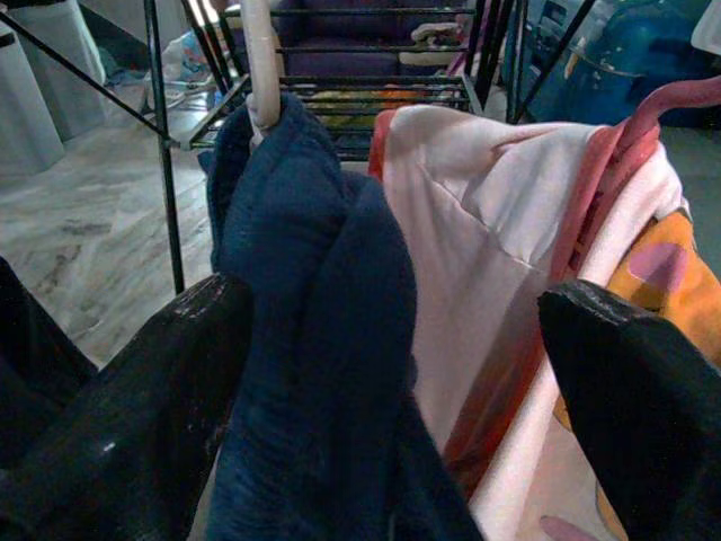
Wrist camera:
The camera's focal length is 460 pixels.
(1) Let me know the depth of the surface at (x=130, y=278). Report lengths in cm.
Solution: approx. 125.0 cm
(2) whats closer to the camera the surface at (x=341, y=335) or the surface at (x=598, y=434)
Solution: the surface at (x=598, y=434)
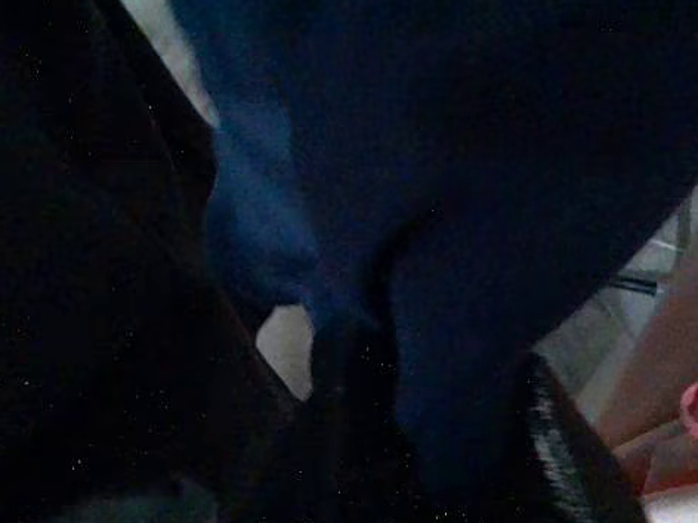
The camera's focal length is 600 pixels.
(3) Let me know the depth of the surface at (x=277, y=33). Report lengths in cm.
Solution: approx. 6.3 cm
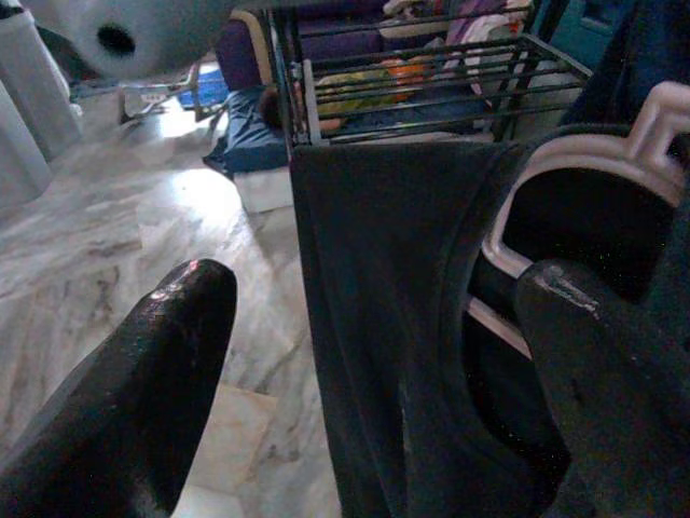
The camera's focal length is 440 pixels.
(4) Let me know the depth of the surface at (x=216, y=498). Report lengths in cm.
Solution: approx. 75.9 cm
